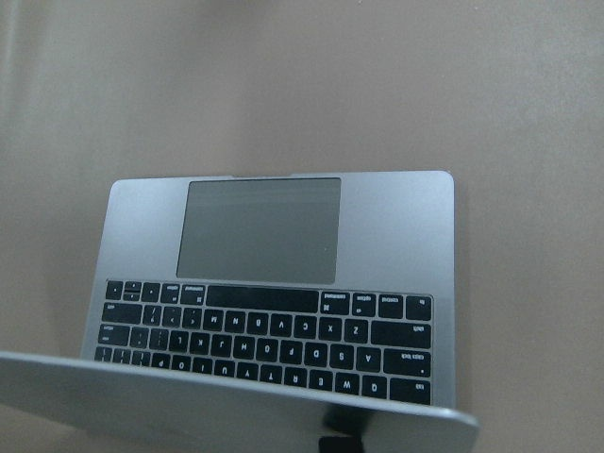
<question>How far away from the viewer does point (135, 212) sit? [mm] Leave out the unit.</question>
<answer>396</answer>
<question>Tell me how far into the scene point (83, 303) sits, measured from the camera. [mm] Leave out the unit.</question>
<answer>398</answer>
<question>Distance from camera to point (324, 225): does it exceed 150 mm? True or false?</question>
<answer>True.</answer>
